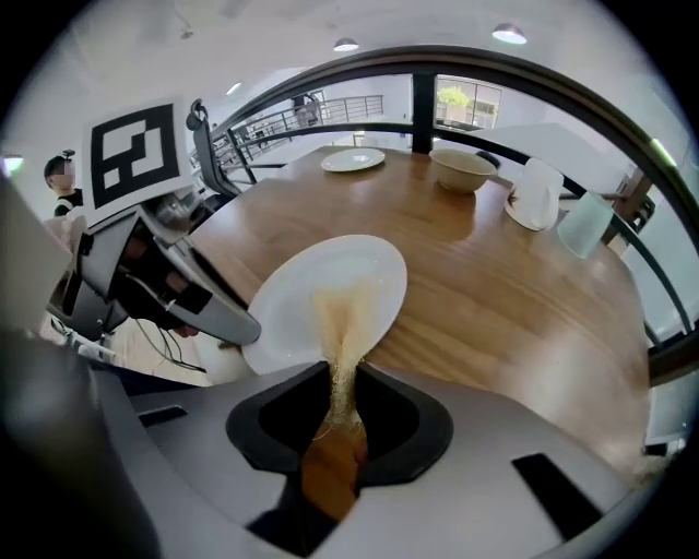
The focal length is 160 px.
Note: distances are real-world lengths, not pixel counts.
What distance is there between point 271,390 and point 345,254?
14.1cm

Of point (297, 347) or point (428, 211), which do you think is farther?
point (428, 211)

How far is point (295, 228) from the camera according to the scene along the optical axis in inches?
9.38

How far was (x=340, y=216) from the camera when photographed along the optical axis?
23.7 centimetres

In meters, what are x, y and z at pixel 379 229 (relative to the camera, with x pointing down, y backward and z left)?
(-0.069, -0.209, -0.042)

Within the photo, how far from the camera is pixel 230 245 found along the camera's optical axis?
0.820ft

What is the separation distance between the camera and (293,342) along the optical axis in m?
0.143

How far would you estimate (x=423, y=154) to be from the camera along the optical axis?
0.346 m

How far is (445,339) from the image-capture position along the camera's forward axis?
0.128 metres

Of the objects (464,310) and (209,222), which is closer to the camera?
(464,310)

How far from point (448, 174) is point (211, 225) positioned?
0.492m

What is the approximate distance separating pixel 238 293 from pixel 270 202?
0.213 metres

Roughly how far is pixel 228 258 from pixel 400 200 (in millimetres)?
288

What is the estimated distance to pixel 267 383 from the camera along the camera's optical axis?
70mm

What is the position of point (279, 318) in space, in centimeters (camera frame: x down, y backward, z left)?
(3.5, -15.5, 6.8)

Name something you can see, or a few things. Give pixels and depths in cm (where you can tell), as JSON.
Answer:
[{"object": "plate", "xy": [296, 307], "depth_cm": 16.1}, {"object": "thin yellow sponge", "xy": [344, 323]}]

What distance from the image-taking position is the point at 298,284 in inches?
6.68

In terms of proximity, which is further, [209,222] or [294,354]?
[209,222]
